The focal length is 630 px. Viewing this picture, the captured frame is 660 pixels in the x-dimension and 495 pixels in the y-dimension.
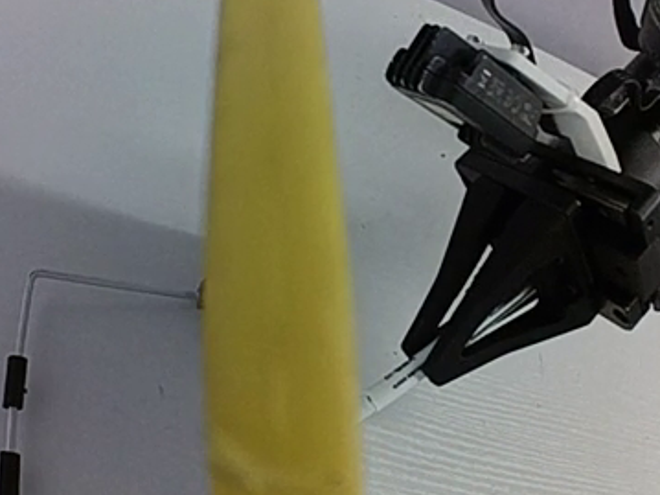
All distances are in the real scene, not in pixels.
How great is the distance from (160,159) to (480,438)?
27.4 centimetres

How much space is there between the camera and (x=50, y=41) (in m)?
0.436

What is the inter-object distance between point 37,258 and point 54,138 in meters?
0.094

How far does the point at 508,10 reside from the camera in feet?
2.081

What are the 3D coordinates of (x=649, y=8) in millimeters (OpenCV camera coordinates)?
(132, -96, 221)

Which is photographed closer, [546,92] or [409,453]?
[546,92]

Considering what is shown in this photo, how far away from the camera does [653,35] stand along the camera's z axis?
0.736ft

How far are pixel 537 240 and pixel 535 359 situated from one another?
207 millimetres

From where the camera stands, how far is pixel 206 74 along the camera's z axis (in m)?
0.465

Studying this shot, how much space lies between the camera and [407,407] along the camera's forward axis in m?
0.361

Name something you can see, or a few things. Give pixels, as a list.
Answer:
- thin clear wire stand (13,422)

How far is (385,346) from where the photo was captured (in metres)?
0.380

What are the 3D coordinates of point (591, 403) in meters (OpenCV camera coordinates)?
(0.180, 0.110, 0.401)

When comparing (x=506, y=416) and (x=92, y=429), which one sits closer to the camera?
(x=92, y=429)

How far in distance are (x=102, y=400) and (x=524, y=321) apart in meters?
0.216

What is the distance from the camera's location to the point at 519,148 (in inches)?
8.22

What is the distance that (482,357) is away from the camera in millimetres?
250
